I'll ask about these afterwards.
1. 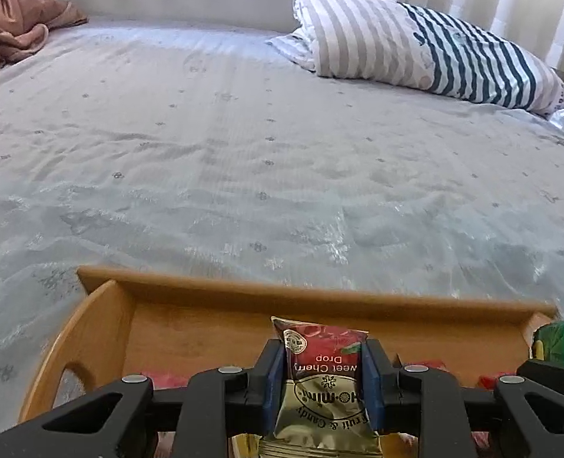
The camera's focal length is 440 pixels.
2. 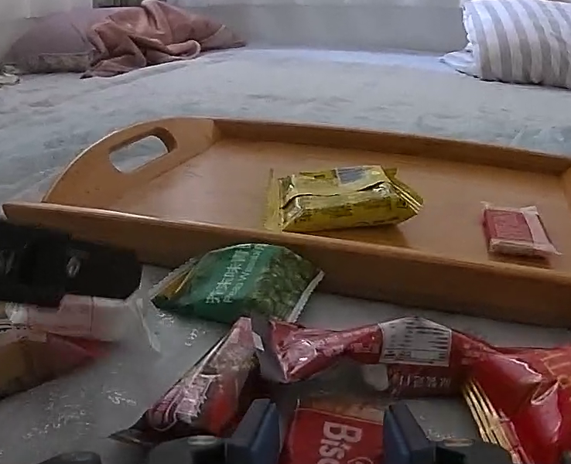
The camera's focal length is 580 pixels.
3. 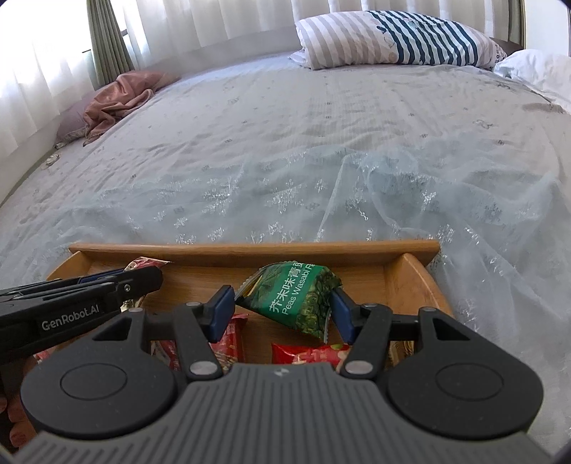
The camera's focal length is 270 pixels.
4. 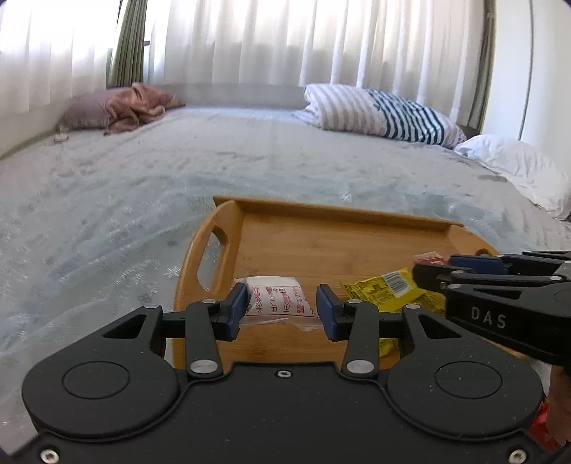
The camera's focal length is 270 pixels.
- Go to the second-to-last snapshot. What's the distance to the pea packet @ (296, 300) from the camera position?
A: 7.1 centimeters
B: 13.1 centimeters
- B
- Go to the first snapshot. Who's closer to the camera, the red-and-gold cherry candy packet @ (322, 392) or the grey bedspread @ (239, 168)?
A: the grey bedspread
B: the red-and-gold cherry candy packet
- B
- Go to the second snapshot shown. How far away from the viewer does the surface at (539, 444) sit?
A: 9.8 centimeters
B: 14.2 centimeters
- B
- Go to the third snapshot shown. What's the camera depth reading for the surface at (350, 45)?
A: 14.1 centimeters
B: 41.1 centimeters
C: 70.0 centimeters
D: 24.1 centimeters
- C
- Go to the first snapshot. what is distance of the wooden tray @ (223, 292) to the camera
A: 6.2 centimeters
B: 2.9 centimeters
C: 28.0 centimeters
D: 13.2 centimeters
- C
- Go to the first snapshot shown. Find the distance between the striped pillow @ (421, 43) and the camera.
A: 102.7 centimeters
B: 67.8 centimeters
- A
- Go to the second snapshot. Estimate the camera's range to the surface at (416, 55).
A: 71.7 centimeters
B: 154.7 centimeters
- B
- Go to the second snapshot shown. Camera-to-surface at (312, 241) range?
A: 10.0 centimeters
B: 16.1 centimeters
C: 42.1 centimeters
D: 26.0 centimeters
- D
